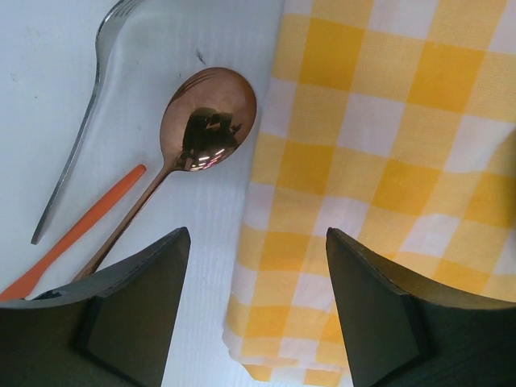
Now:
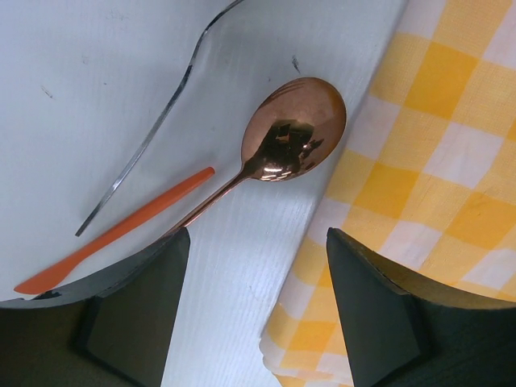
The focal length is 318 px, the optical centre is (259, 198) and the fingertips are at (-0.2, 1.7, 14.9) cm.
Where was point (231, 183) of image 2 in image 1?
[162, 177]
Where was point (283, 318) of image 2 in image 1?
[236, 306]
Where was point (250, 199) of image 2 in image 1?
[185, 191]
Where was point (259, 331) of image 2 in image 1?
[218, 322]
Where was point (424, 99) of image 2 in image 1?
[320, 74]
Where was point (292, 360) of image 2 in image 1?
[252, 348]
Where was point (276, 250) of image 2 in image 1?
[218, 239]
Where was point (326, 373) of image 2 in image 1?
[291, 359]
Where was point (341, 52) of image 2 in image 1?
[239, 40]
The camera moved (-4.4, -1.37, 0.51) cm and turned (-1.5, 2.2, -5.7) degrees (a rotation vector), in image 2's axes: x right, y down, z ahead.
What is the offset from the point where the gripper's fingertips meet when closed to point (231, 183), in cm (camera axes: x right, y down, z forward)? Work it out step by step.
Match in image 1: (162, 177)
Lens distortion: small
Corrected for the turn = (162, 177) rotated by (1.5, -2.2, 5.7) degrees = (151, 158)
Disparity in x = 151 - 231 = -80 px
Pixels from centre = 151 - 259 = -108 px
Depth = (focal length × move right - pixels from centre × move ahead) / disparity = (318 × (-4.4) - (-108) × 0.51) / (-80) = (-1399.2 - (-55.08)) / (-80) = -1344.12 / (-80) = 16.8 cm
Right of the camera = (x - centre x) × depth / focal length = (231 - 259) × 16.8 / 318 = -1.5 cm
Down from the camera = (y - centre y) × depth / focal length = (183 - 198) × 16.8 / 318 = -0.8 cm
Offset = (right, down, depth) - fingertips = (-1.5, -0.8, 16.8) - (-0.2, 1.7, 14.9) = (-1.3, -2.5, 1.9) cm
Would the fingertips close on that exact spot? no
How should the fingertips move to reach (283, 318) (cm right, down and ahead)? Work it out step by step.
Match in image 1: (236, 306)
Lens distortion: small
Corrected for the turn = (236, 306) rotated by (1.5, -2.2, 5.7) degrees = (214, 294)
Disparity in x = 214 - 283 = -69 px
Pixels from centre = 214 - 259 = -45 px
Depth = (focal length × move right - pixels from centre × move ahead) / disparity = (318 × (-4.4) - (-45) × 0.51) / (-69) = (-1399.2 - (-22.95)) / (-69) = -1376.25 / (-69) = 19.9 cm
Right of the camera = (x - centre x) × depth / focal length = (283 - 259) × 19.9 / 318 = 1.5 cm
Down from the camera = (y - centre y) × depth / focal length = (318 - 198) × 19.9 / 318 = 7.5 cm
Offset = (right, down, depth) - fingertips = (1.5, 7.5, 19.9) - (-0.2, 1.7, 14.9) = (1.7, 5.8, 5.0) cm
Would the fingertips close on that exact spot? no
